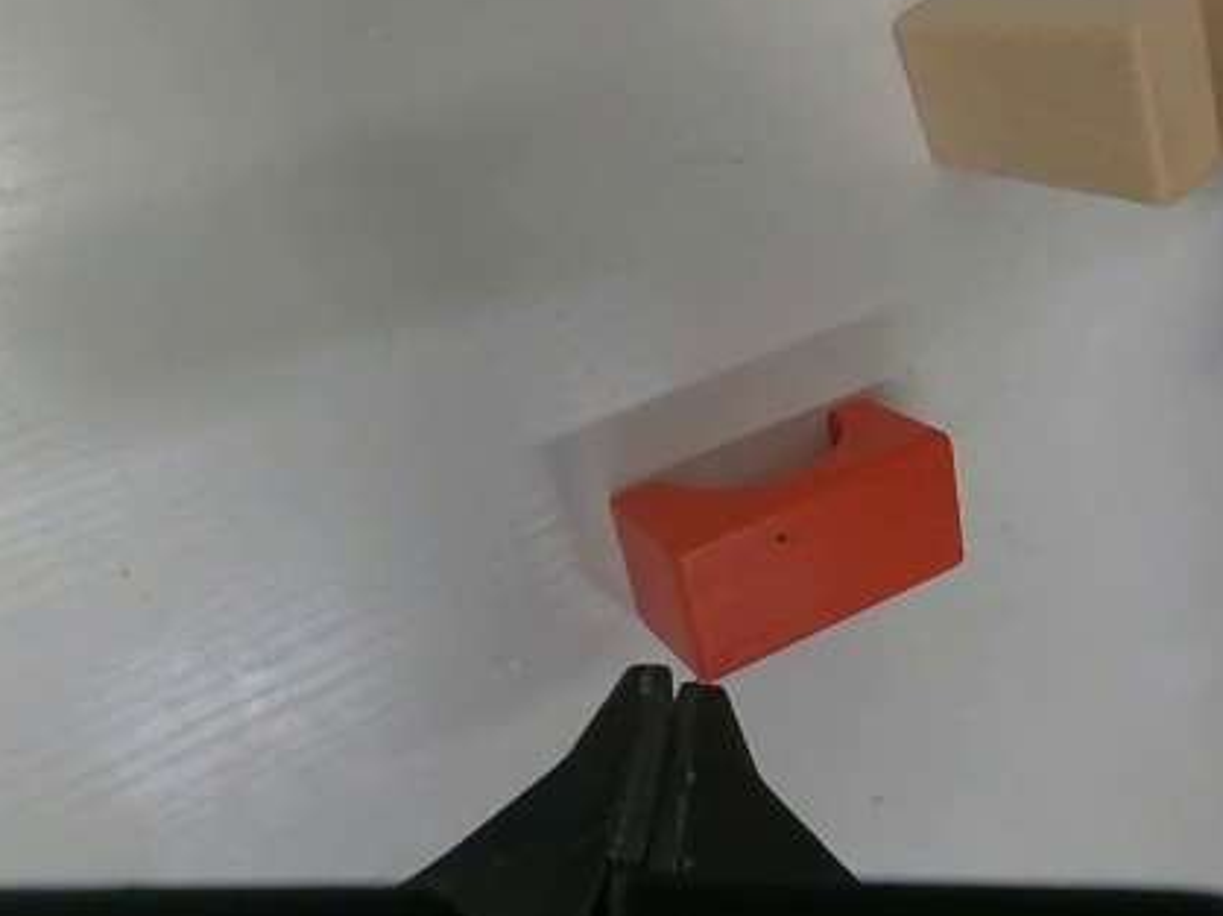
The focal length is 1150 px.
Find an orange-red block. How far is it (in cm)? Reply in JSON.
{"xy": [750, 569], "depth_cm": 20.6}
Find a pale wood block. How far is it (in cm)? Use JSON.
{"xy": [1081, 92], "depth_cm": 18.2}
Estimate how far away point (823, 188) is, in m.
0.22
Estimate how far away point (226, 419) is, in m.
0.18
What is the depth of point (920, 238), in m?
0.23
